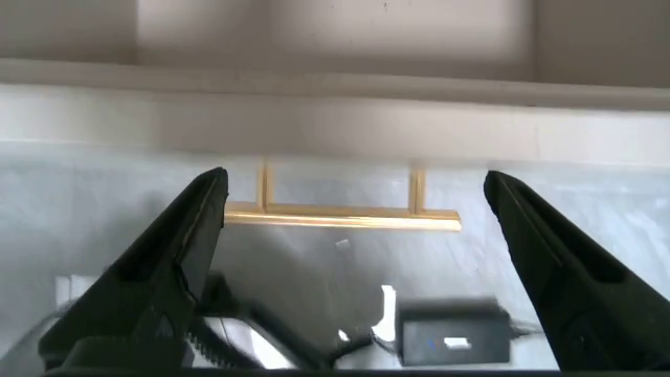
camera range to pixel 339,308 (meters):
0.720
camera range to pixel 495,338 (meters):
0.638
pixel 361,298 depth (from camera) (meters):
0.719
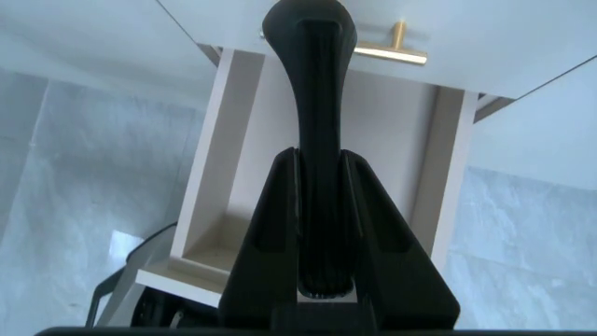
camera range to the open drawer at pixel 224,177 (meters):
0.517
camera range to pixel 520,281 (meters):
0.856
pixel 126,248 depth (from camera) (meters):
1.039
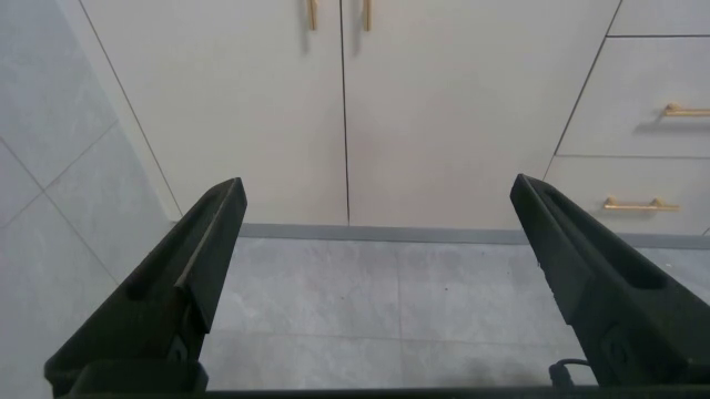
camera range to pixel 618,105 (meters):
0.653
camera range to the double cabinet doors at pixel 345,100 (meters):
0.664
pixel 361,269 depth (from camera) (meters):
0.955
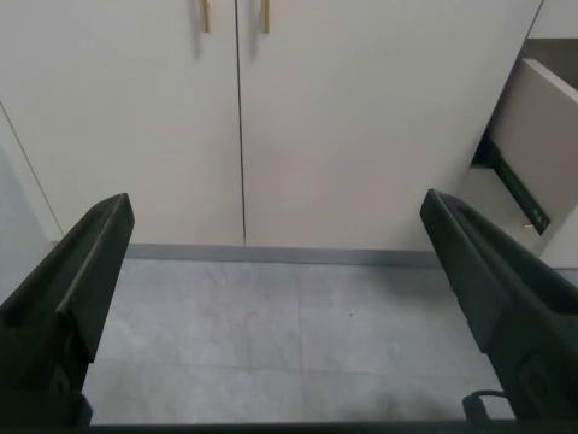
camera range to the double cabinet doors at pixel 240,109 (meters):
0.657
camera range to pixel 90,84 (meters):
0.611
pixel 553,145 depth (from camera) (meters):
0.571
